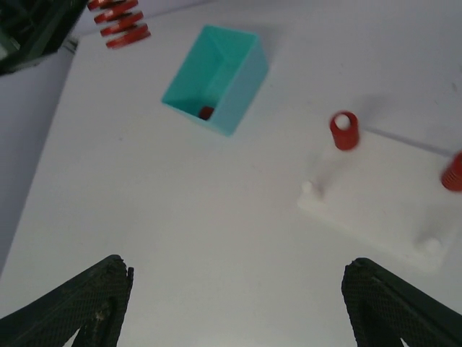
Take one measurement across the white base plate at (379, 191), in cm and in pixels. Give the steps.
Physical size ≈ 12.6 cm
Opposite edges: (365, 241), (411, 146)
Size in the image = √((411 - 365)² + (241 - 146)²) = 106 px
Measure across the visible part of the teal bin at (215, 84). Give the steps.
Physical size ≈ 12.5 cm
Opposite edges: (186, 55), (255, 95)
Size in the image = √((255 - 186)² + (95 - 55)²) = 80 px
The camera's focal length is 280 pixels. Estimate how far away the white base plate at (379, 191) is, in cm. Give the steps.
Depth = focal length × physical size / size in the image = 280 × 12.6 / 106 = 33.3 cm
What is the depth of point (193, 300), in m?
0.397
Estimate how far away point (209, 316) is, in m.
0.381
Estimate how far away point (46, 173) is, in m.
0.629
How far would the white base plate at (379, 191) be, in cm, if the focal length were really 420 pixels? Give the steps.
Depth = focal length × physical size / size in the image = 420 × 12.6 / 106 = 49.9 cm
